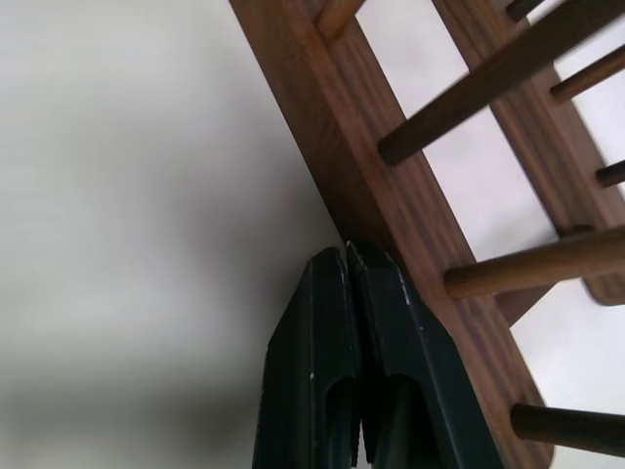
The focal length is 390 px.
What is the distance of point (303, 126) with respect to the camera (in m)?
0.103

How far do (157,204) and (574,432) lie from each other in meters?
0.103

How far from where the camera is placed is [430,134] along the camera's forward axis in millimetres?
79

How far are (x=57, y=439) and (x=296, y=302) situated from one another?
0.171 feet

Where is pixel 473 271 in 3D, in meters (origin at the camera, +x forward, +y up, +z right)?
(0.086, -0.008, 0.037)

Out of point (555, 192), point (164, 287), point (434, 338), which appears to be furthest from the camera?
point (555, 192)

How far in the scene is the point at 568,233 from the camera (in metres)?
0.150

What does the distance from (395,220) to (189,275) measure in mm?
49

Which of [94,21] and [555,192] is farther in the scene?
[555,192]

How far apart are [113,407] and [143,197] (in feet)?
0.146

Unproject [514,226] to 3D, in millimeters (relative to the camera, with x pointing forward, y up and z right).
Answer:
(148, 3, 81)

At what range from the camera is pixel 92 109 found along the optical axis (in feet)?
0.287

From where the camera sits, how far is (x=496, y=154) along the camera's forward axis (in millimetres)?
153

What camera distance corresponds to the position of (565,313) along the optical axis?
148 mm

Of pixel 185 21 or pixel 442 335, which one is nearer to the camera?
pixel 442 335

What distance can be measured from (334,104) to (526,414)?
0.287 ft

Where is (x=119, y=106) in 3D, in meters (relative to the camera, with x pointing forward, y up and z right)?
(0.090, 0.030, -0.044)

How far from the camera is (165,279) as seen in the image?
3.35 inches

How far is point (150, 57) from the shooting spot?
9.7cm

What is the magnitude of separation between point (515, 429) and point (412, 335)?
5.5 cm

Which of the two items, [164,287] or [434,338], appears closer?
[434,338]

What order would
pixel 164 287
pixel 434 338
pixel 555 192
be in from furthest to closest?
pixel 555 192 > pixel 164 287 > pixel 434 338

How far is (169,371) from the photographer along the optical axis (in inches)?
3.22
